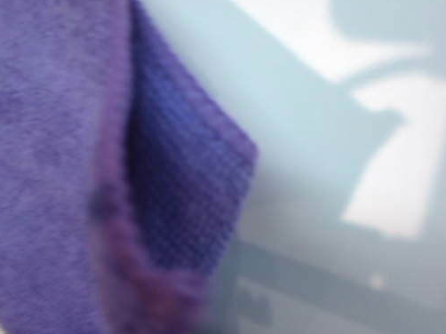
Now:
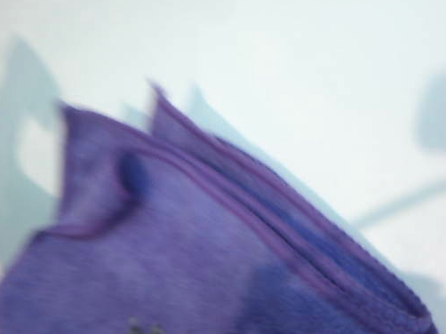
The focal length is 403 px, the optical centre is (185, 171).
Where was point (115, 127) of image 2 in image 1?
out of view
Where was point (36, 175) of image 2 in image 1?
out of view
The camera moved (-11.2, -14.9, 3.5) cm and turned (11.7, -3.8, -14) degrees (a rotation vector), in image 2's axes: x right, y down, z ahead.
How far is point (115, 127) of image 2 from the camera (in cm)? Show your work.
In image 1: out of view, so can't triangulate
Estimated depth ≈ 18.7 cm
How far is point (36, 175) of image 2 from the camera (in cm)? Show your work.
In image 1: out of view, so can't triangulate
Estimated depth ≈ 25.9 cm
